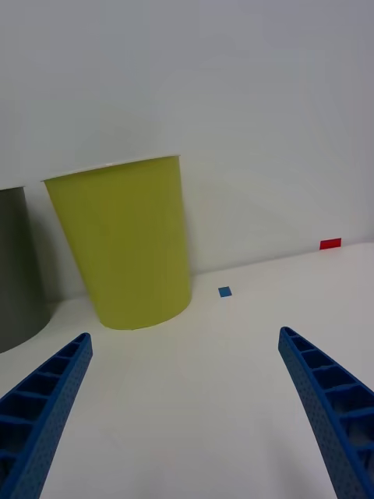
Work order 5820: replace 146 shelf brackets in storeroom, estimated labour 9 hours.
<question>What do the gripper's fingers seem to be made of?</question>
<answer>Probably plastic</answer>
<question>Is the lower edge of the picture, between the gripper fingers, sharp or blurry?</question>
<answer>Somewhat blurry</answer>
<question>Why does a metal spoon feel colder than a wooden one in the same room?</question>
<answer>Metal conducts heat away from your hand faster than wood does.</answer>
<question>Does the yellow-green bin @ 128,242 have a width larger than 30 cm?</question>
<answer>No</answer>
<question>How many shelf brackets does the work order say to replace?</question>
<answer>146 shelf brackets</answer>
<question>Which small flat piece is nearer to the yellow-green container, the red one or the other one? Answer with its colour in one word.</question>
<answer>Blue</answer>
